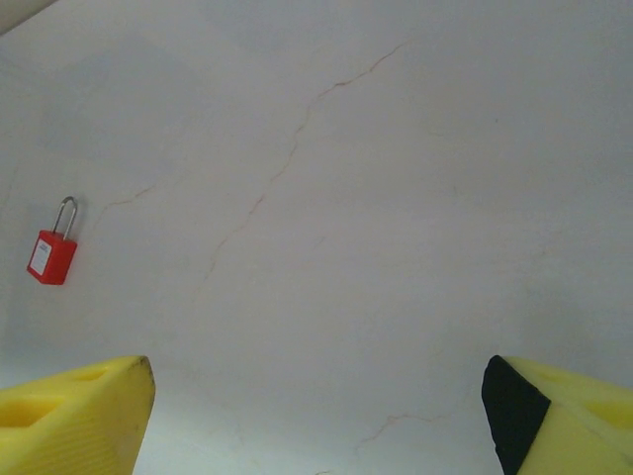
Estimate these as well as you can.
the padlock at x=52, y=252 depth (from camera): 37 cm
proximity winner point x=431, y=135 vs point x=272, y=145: point x=431, y=135
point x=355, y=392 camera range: 22 cm
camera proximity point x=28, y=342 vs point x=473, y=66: point x=473, y=66
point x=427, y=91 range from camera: 23 cm
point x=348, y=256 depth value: 24 cm
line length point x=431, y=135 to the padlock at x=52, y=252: 36 cm
